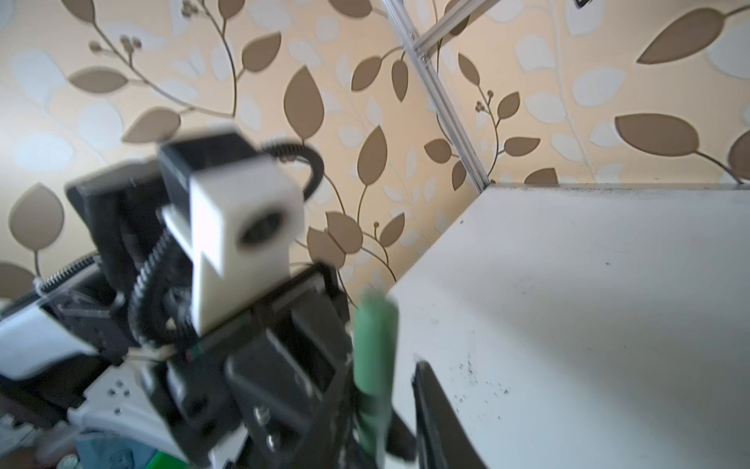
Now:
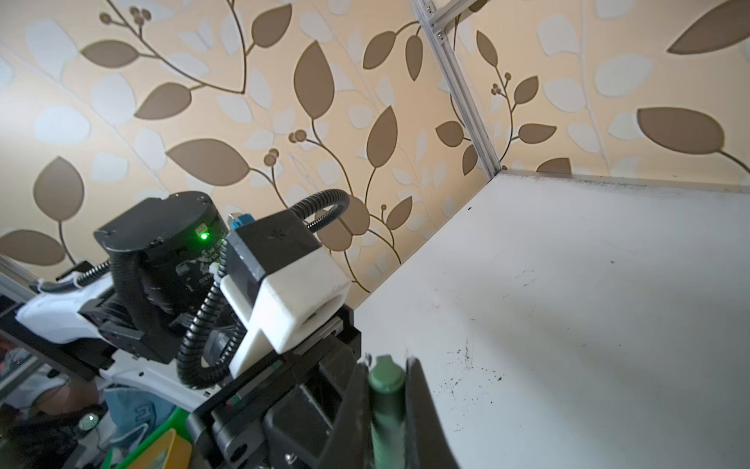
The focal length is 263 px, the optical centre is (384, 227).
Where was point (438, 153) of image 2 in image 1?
[428, 170]
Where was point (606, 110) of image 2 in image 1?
[586, 119]
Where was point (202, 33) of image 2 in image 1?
[192, 60]
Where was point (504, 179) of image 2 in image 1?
[493, 191]
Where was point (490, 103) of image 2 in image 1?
[475, 120]
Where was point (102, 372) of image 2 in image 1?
[71, 413]
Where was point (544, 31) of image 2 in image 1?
[521, 50]
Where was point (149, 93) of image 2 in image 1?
[137, 118]
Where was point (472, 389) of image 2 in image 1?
[479, 405]
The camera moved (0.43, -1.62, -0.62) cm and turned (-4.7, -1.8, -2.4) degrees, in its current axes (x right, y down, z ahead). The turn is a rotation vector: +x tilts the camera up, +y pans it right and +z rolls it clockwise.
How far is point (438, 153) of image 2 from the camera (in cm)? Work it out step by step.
Same point in image 1: (428, 170)
Lens distortion: small
With the camera's turn undone = (428, 170) rotated by (4.7, 1.8, 2.4) degrees = (440, 149)
Shift in y = 149 - 153 = -4 px, too small to triangulate
Depth by eye ≈ 78.5 cm
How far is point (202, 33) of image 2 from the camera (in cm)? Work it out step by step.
Same point in image 1: (192, 60)
Lens distortion: small, but non-square pixels can throw off triangulation
Depth by eye ≈ 53.1 cm
